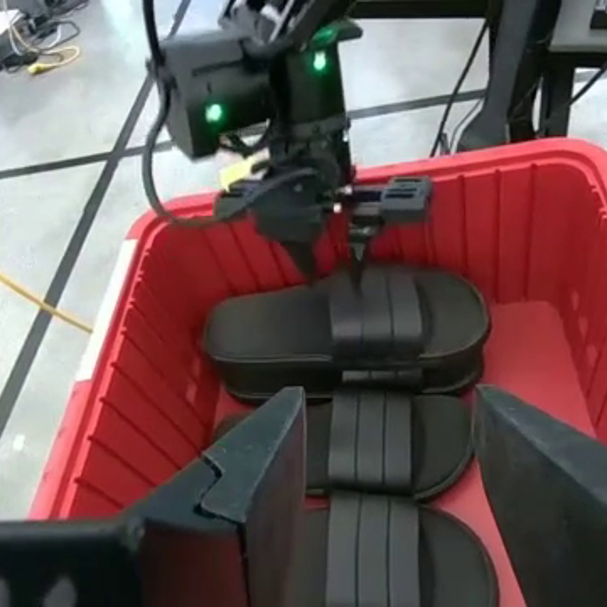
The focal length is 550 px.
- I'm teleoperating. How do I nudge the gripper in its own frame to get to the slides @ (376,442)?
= 23 millimeters to the right, 221 millimeters down, 319 millimeters forward
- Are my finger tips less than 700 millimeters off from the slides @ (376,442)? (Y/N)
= Y
